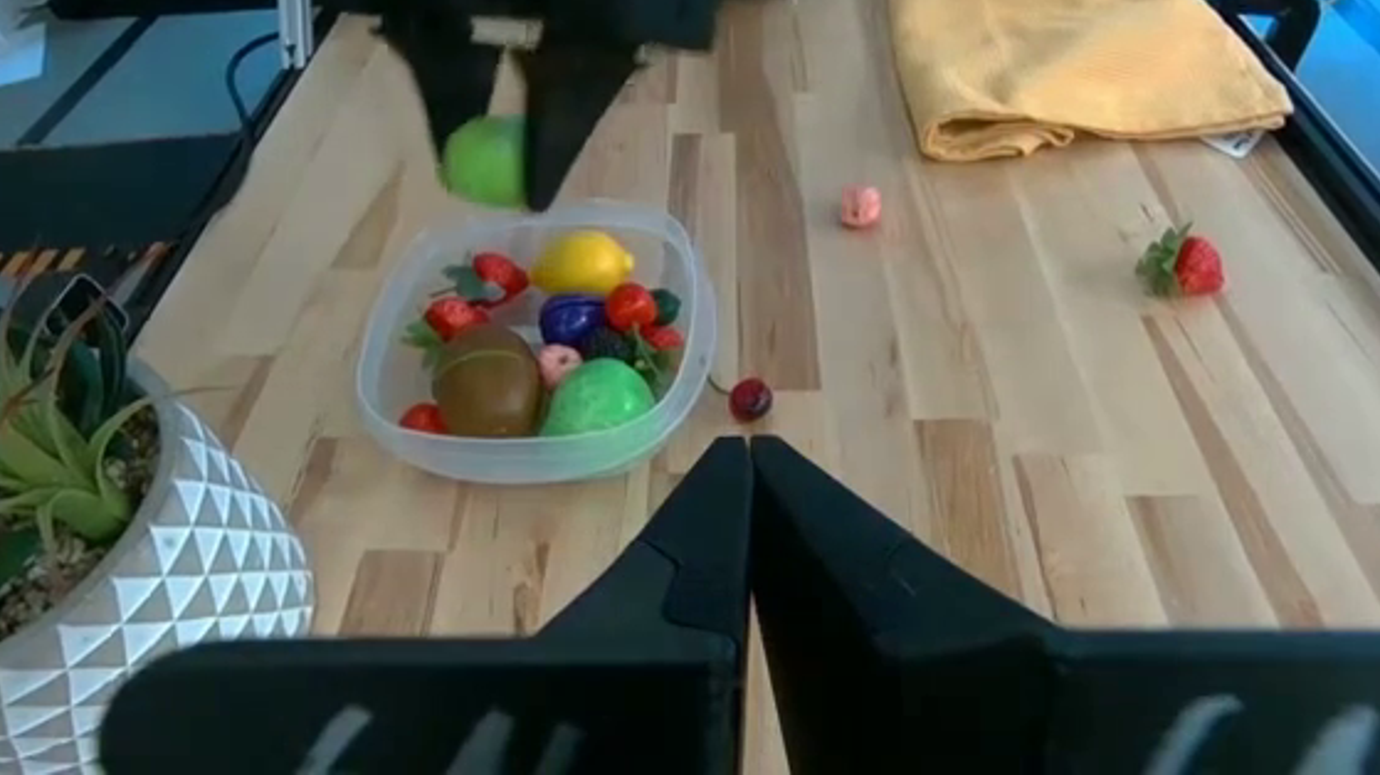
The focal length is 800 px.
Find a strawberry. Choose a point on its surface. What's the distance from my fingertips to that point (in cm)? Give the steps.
Where the fingertips would meet: pixel (757, 469), depth ≈ 10.9 cm
Strawberry: pixel (1176, 267), depth ≈ 43.3 cm
Ahead = object depth - fingertip depth = 43.3 - 10.9 = 32.4 cm
Right of the fingertips ≈ 26.0 cm
Down from the fingertips ≈ -5.4 cm
Total distance = √(ahead² + right² + down²) = √(32.4² + 26.0² + (-5.4)²) = 41.9 cm
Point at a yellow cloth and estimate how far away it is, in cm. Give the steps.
Pixel: (1050, 48)
Edges: (897, 61), (1226, 25)
Size in pixels = √((1226 - 897)² + (61 - 25)²) = 331 px
True size ≈ 22.8 cm
Depth = focal length · true size / size in pixels = 800 · 22.8 / 331 = 55.1 cm
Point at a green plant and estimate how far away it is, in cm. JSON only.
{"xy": [8, 403], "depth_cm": 21.8}
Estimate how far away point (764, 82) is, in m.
0.604
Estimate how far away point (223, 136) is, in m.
0.590
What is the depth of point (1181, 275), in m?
0.431
